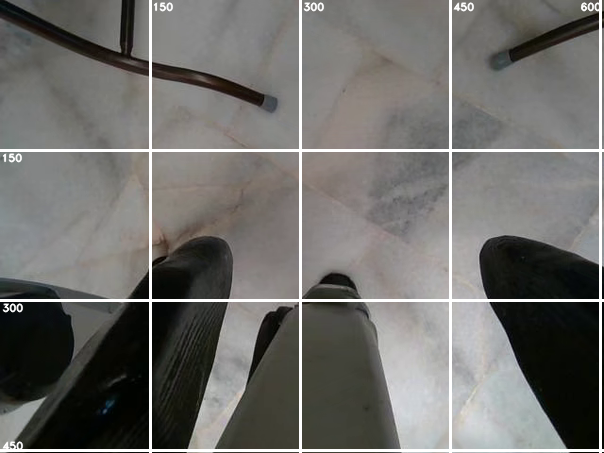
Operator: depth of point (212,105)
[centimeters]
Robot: about 68.0 centimeters
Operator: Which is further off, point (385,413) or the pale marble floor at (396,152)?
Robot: the pale marble floor at (396,152)
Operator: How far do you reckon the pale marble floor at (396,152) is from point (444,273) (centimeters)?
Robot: about 21.1 centimeters
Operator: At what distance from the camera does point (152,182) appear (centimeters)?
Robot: about 68.1 centimeters
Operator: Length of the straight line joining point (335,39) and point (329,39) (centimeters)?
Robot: about 1.0 centimeters
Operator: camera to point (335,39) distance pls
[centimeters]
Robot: about 66.6 centimeters
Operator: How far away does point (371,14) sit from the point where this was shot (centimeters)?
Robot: about 66.2 centimeters
